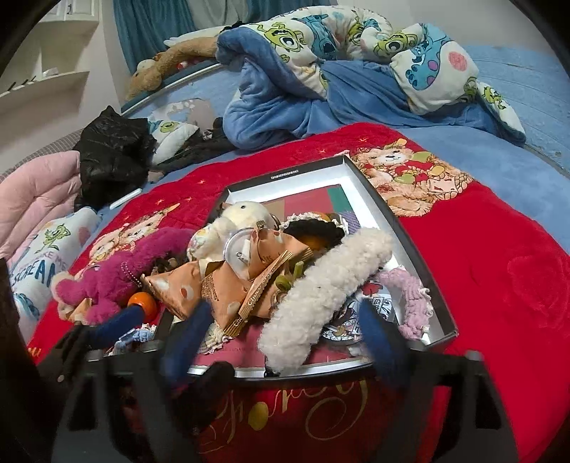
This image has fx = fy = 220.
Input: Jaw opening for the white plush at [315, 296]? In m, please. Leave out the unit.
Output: 0.029
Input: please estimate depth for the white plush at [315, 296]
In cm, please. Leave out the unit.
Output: 12.1
